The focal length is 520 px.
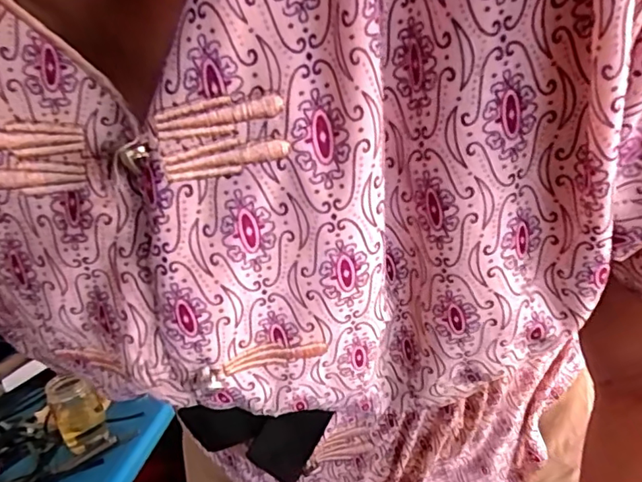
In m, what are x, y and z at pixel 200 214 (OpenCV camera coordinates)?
(-0.035, -0.008, 0.151)

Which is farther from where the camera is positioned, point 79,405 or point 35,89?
point 79,405

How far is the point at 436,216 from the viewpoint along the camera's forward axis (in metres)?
0.161

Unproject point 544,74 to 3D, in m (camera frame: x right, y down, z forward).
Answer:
(0.060, -0.045, 0.140)

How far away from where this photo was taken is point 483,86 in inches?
5.43

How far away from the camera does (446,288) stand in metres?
0.174

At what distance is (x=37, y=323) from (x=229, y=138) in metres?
0.104

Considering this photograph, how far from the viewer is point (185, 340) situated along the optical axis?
16.7cm

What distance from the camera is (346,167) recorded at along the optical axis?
0.141m

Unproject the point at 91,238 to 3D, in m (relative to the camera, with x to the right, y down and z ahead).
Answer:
(-0.071, -0.001, 0.159)

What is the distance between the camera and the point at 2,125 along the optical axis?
0.154m

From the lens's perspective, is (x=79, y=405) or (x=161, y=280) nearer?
(x=161, y=280)

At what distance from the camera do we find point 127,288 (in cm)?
16.5

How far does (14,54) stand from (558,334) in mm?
202

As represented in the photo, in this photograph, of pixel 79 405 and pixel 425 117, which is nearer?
pixel 425 117

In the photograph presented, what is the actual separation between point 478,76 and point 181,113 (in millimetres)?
80

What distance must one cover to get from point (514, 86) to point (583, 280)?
0.069m

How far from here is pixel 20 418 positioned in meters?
1.062

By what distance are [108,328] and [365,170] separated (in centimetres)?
10.4

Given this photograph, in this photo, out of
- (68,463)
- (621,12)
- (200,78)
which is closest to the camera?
(621,12)

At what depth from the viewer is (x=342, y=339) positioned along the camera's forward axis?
17.8 cm

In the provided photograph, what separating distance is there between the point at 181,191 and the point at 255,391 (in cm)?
8.1

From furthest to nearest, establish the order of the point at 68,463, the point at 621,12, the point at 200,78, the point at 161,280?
1. the point at 68,463
2. the point at 161,280
3. the point at 200,78
4. the point at 621,12
